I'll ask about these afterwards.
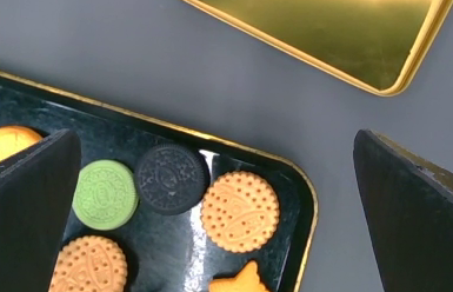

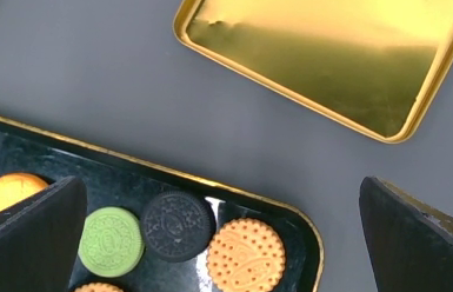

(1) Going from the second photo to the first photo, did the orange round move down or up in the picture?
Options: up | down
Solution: up
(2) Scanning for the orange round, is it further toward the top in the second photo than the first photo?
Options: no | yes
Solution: no
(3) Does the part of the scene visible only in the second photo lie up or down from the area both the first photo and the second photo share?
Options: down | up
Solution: up
